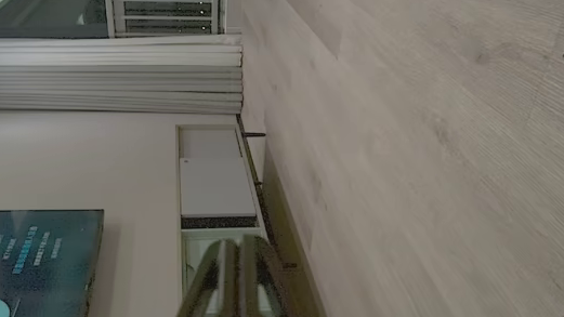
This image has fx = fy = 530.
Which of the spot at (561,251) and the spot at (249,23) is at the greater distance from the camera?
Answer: The spot at (249,23).
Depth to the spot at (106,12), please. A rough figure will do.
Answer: Approx. 4.2m.
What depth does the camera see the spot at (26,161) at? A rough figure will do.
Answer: Approx. 3.3m.
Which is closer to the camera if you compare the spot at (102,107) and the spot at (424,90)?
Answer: The spot at (424,90).
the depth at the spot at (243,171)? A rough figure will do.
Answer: Approx. 2.5m.
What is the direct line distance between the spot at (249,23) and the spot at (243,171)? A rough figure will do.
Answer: Approx. 1.5m.
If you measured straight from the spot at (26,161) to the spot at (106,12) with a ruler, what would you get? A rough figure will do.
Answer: Approx. 1.5m.
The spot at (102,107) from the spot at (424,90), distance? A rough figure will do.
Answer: Approx. 3.3m.
